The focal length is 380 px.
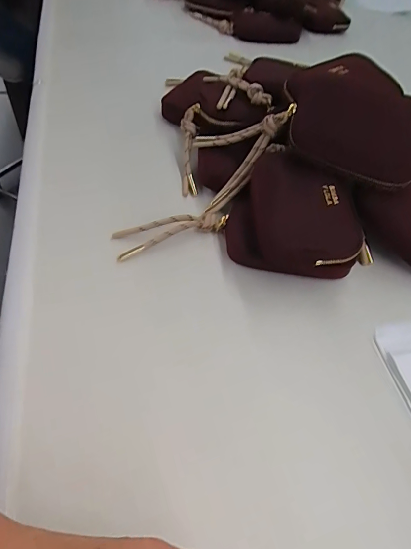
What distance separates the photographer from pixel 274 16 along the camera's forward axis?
2.218ft

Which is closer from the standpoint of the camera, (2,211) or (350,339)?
(350,339)

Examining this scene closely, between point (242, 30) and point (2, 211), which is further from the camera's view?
point (2, 211)

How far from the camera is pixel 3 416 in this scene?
0.27 m

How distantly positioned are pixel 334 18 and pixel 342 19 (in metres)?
0.03

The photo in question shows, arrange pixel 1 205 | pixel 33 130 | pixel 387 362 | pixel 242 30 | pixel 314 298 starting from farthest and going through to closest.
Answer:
pixel 1 205 → pixel 242 30 → pixel 33 130 → pixel 314 298 → pixel 387 362

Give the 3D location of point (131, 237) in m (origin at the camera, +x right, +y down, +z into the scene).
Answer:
(-0.067, -0.034, 0.346)

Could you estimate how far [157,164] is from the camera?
45.2 cm

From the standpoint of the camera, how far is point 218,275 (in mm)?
344

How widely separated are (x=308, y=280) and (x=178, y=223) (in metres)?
0.13

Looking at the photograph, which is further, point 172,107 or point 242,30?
point 242,30

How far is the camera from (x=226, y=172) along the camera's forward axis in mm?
377

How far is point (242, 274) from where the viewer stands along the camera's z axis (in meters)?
0.34

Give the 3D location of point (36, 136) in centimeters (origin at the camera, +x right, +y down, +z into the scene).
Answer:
(-19.8, -16.1, 44.6)

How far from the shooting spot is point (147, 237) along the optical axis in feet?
1.12

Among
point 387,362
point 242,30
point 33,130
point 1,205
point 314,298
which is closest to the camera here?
point 387,362

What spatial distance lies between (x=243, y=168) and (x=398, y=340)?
20.2cm

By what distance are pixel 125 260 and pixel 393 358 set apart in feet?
0.77

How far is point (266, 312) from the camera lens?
1.105ft

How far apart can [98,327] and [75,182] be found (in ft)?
0.64

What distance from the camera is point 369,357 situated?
0.985ft

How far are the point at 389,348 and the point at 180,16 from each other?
675mm

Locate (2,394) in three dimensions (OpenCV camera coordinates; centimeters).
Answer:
(-14.3, 8.4, 27.0)
